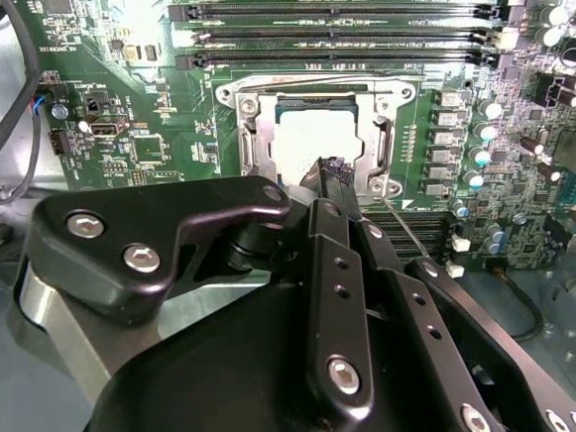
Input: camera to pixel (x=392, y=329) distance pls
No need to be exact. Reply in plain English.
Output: Pixel (x=392, y=329) lies at roughly 9 centimeters from the camera.
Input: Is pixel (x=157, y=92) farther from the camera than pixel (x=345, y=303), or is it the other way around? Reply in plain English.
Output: From the camera's viewpoint, the farther of pixel (x=157, y=92) and pixel (x=345, y=303) is pixel (x=157, y=92).
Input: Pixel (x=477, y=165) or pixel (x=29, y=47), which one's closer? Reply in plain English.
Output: When pixel (x=29, y=47) and pixel (x=477, y=165) are compared by distance to the camera, the closer is pixel (x=29, y=47).
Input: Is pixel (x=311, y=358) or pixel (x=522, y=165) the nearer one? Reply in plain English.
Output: Comparing how far pixel (x=311, y=358) and pixel (x=522, y=165) are from the camera, the nearer is pixel (x=311, y=358).
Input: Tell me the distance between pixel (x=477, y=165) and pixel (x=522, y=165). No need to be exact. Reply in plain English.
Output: Pixel (x=522, y=165) lies at a distance from pixel (x=477, y=165) of about 3 centimeters.
